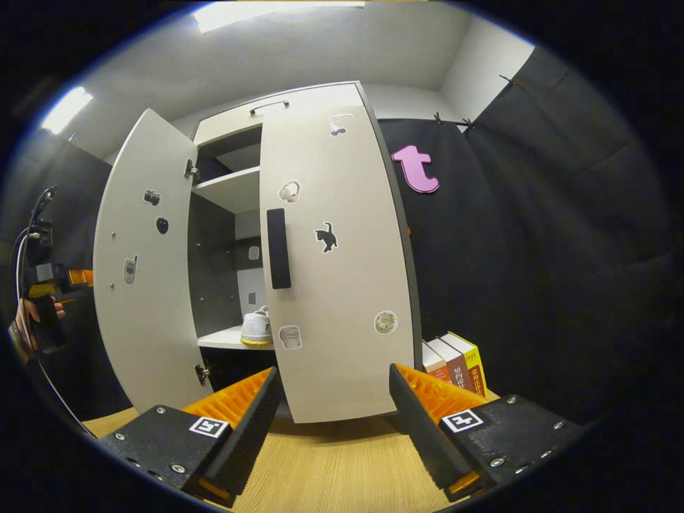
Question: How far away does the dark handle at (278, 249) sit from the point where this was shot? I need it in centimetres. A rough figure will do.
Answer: The depth is 37 cm.

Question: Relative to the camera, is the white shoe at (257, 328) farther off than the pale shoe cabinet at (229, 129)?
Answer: no

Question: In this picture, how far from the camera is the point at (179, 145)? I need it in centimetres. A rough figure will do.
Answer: Estimated at 42 cm.

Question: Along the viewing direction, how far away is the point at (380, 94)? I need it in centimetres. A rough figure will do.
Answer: 137 cm from the camera.

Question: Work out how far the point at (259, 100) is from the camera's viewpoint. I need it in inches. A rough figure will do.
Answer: Estimated at 21 in.

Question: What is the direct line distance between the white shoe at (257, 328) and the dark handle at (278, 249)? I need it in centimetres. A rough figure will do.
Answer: Somewhere around 20 cm.

